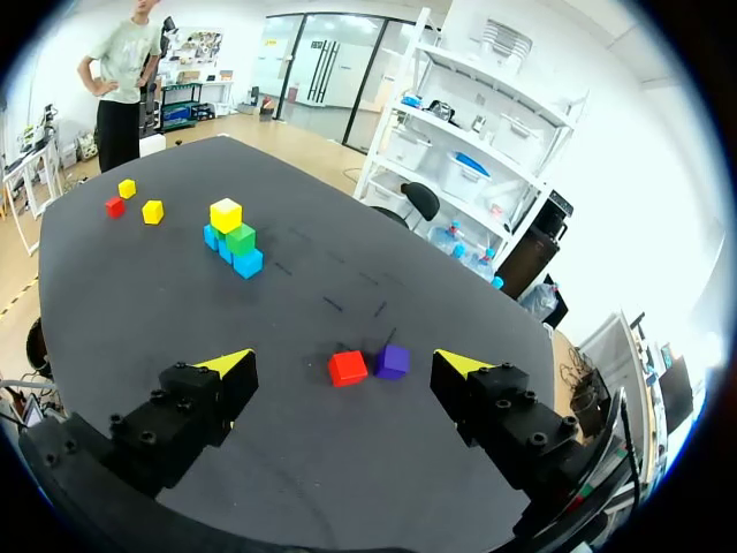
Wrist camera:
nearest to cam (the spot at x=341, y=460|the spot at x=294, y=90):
The spot at x=341, y=460.
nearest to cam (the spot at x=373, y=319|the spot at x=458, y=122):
The spot at x=373, y=319.
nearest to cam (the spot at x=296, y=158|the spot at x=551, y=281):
The spot at x=551, y=281.
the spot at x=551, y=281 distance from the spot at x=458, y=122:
1.47 m.
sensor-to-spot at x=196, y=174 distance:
0.46 m.
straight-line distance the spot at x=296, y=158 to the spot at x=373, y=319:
2.69 m.
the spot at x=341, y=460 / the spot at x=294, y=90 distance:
4.50 m.
